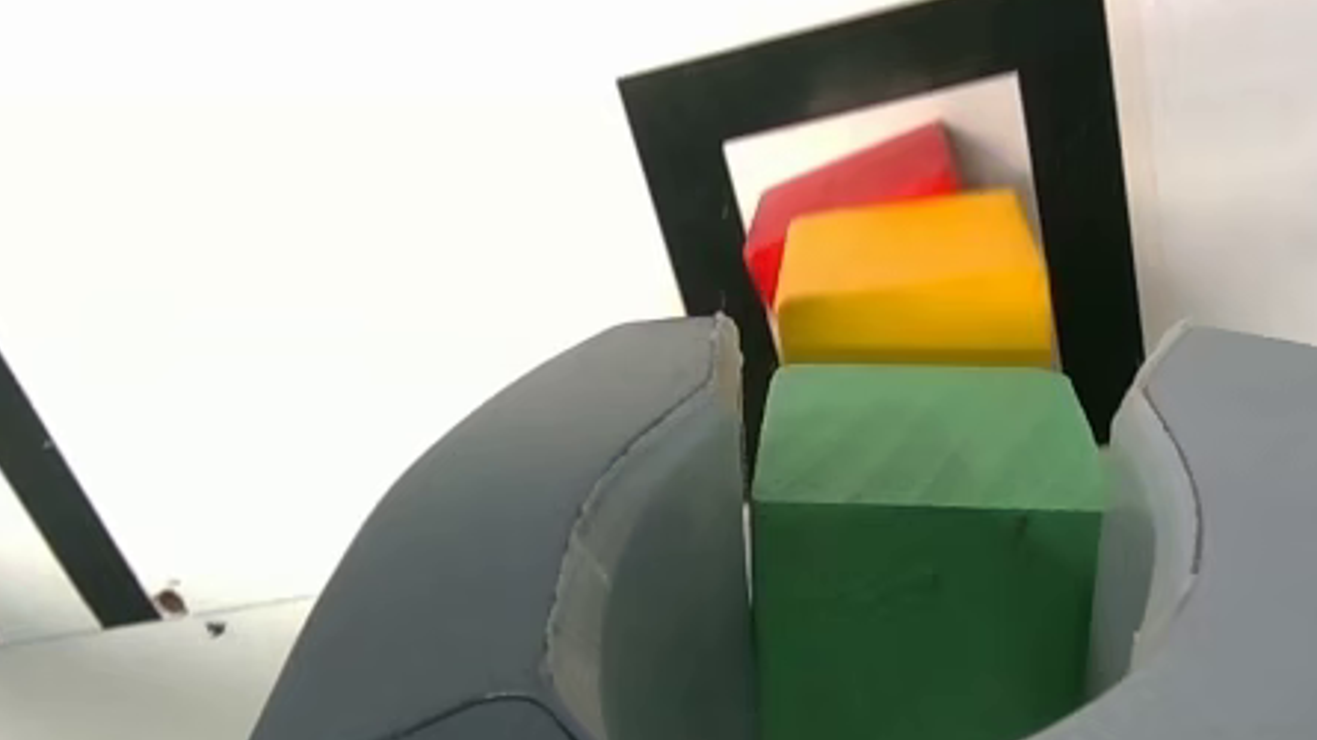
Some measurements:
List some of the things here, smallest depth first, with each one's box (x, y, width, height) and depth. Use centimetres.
yellow cube: [775, 189, 282, 178]; 16.8 cm
red cube: [746, 121, 216, 190]; 22.1 cm

